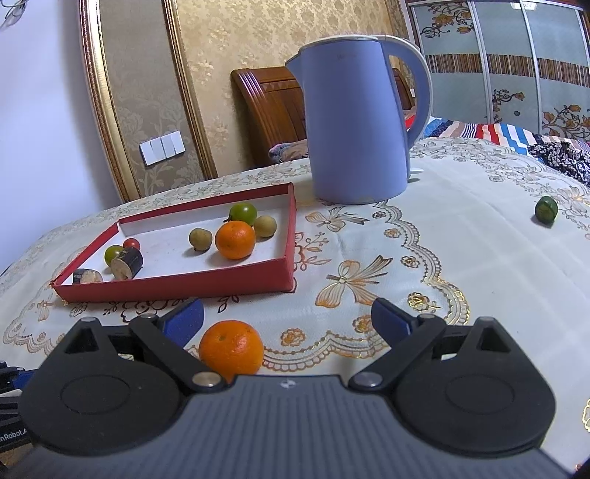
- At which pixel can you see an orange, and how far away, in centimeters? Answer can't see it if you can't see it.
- column 231, row 350, 15.6 centimeters
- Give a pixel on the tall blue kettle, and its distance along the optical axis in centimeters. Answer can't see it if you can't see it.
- column 358, row 122, 33.2 centimeters
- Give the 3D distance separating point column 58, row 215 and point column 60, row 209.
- 2.3 centimeters
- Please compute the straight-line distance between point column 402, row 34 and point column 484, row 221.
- 294.0 centimeters
